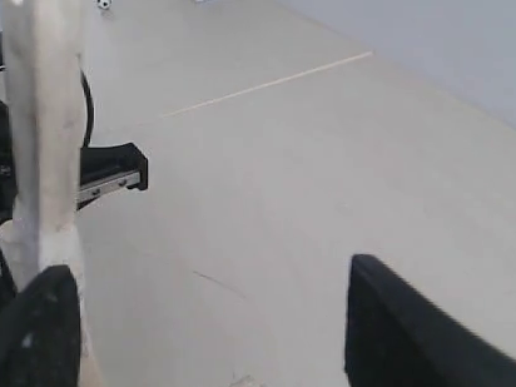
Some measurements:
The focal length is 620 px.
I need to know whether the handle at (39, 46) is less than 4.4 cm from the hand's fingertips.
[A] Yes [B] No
B
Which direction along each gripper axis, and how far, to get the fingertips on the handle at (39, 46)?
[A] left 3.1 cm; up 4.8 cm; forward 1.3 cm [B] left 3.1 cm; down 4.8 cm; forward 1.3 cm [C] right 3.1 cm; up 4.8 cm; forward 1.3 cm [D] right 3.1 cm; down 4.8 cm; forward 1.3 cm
A
